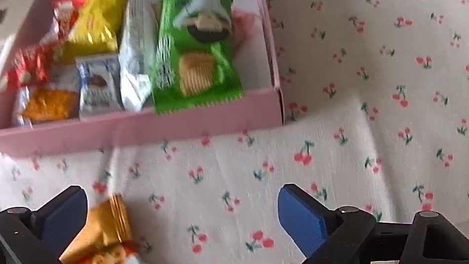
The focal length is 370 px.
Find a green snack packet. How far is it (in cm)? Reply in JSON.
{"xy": [194, 72], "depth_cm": 23.1}
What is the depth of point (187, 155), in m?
0.27
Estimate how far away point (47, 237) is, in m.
0.10
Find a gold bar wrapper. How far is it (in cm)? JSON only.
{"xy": [107, 228], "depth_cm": 23.7}
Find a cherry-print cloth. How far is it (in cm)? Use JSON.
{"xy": [426, 90], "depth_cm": 23.1}
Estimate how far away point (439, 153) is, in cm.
20.2
